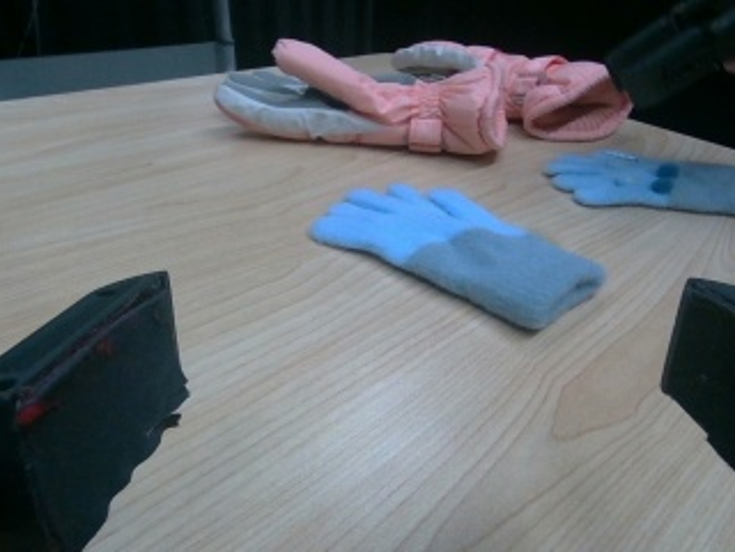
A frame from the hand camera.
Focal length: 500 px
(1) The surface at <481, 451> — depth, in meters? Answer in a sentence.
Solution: Measured from the camera, the surface at <481, 451> is 0.153 meters away.
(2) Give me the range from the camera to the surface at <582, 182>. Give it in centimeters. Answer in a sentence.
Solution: In this image, the depth of the surface at <582, 182> is roughly 31.5 centimeters.
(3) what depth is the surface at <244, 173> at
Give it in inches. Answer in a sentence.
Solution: The distance from the camera to the surface at <244, 173> is 12.3 inches.
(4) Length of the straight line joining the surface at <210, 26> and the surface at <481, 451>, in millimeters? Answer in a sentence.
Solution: A straight line from the surface at <210, 26> to the surface at <481, 451> would be 1602 millimeters long.
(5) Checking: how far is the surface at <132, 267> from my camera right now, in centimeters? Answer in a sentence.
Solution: The surface at <132, 267> is at a depth of 22.3 centimeters.
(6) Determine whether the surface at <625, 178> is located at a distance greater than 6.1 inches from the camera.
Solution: yes
